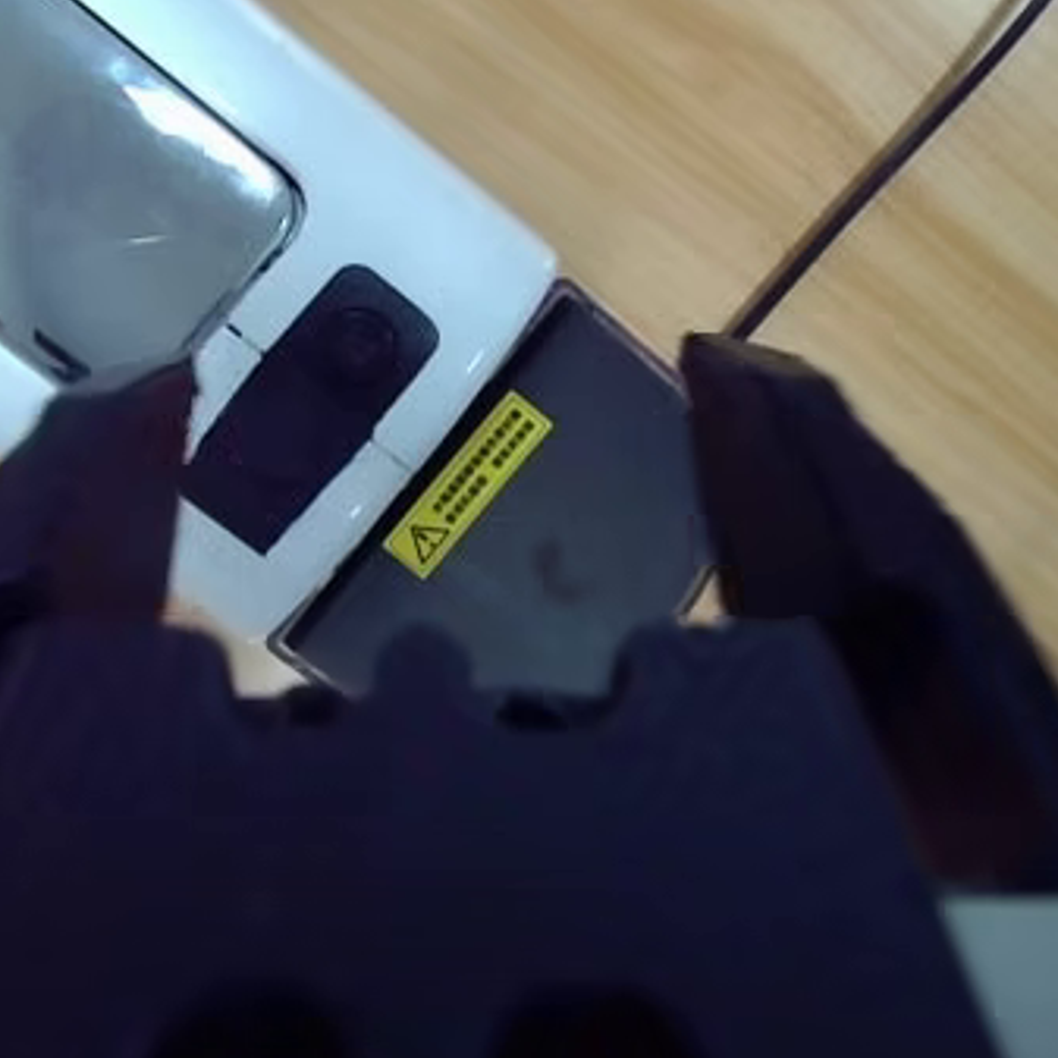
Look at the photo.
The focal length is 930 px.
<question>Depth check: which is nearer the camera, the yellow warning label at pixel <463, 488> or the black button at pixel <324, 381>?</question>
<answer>the black button</answer>
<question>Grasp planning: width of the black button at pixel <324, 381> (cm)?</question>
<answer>approximately 2.1 cm</answer>
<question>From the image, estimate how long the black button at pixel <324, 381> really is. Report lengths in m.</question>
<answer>approximately 0.048 m</answer>
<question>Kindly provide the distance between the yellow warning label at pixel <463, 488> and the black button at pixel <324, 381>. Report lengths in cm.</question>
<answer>approximately 6.3 cm</answer>
